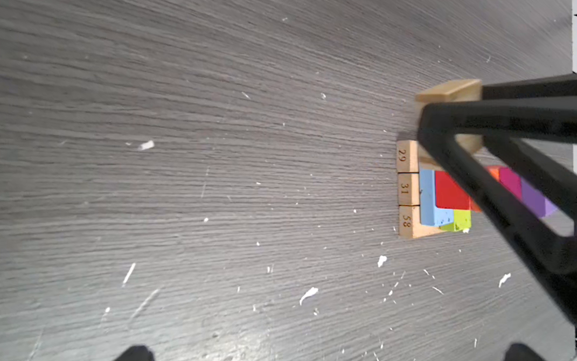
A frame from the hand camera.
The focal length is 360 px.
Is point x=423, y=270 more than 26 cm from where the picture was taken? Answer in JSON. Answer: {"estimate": true}
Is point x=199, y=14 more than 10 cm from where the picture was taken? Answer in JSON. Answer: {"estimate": true}
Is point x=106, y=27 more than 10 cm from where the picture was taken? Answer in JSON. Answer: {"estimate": true}
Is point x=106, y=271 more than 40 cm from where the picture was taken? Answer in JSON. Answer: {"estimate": false}
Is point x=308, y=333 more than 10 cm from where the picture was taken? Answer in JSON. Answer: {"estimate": true}
